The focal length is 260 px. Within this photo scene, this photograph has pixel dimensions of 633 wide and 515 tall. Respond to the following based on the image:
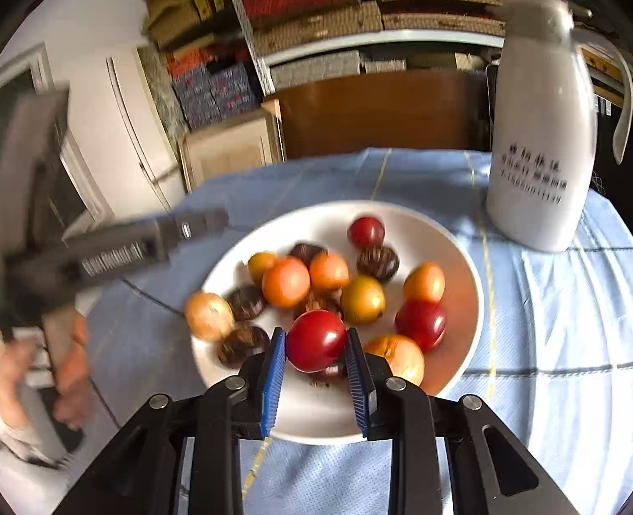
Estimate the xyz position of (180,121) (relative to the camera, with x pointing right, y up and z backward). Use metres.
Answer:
(-0.810, 0.828, -1.226)

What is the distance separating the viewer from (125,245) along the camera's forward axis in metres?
0.082

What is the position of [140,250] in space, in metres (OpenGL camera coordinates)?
(-0.073, 0.004, -0.088)

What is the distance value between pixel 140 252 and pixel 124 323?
1.028 feet

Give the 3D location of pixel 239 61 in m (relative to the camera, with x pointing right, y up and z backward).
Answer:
(-0.401, 1.039, -1.010)

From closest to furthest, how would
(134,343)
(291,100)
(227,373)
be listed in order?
(227,373)
(134,343)
(291,100)

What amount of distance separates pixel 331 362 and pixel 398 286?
137 millimetres

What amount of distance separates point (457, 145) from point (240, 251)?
959 millimetres

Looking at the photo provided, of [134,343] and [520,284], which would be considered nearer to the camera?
[520,284]

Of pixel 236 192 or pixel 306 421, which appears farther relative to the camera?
pixel 236 192

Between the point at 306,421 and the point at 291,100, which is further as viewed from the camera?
the point at 291,100

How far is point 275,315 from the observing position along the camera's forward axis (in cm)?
24.0

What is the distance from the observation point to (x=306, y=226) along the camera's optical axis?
308 mm

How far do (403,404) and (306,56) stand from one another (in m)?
1.197

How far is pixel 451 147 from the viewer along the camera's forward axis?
0.855 meters

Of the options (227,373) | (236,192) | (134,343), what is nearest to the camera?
(227,373)

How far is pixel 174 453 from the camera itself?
0.045m

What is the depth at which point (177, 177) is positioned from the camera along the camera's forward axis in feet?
4.273

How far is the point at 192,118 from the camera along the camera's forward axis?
1.221 m

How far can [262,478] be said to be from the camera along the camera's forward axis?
13.3 cm

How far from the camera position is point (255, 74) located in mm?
982

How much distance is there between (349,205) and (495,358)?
229mm

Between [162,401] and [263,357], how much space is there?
0.144 feet
